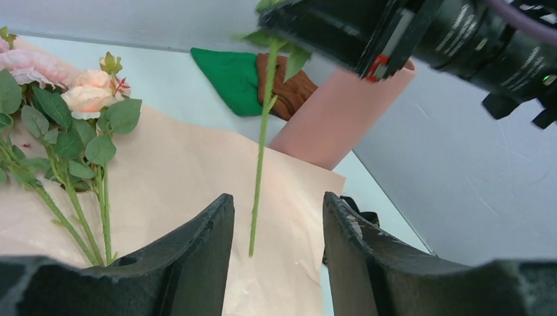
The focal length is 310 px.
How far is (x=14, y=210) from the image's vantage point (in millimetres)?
318

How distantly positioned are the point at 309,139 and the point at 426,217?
1.426 feet

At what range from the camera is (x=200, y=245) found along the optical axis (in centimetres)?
8.5

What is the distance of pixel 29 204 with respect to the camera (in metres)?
0.328

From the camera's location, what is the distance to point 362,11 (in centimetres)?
20.8

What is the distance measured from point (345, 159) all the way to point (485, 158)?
0.961 feet

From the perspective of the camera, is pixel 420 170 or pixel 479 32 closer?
pixel 479 32

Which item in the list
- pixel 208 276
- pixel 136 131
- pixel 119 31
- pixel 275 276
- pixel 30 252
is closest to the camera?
pixel 208 276

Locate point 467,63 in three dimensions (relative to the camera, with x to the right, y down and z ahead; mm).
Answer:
(130, -65, 211)

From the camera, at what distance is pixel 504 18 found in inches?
7.58

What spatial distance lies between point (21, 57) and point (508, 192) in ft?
2.766

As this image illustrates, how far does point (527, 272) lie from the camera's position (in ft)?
0.106

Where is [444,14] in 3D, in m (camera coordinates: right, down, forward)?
(0.105, -0.090, 0.193)

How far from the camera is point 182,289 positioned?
6.9cm

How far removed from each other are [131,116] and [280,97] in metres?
0.353

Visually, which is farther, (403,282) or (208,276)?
(208,276)

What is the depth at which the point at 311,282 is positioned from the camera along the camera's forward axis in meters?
0.447
